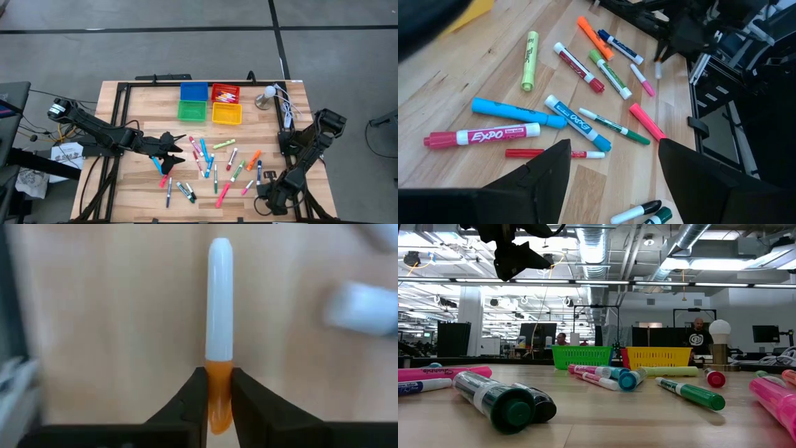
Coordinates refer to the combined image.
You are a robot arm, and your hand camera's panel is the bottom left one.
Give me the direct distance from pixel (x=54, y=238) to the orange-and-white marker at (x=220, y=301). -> ~9.4 cm
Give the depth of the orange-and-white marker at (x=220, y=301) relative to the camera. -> About 9.4 cm.
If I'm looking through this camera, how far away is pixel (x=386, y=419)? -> I'd say 10.8 cm.
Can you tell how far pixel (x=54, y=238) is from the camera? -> Maybe 11.5 cm.
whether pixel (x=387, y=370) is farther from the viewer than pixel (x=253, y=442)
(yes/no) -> yes
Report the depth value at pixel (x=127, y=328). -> I'd estimate 12.1 cm.
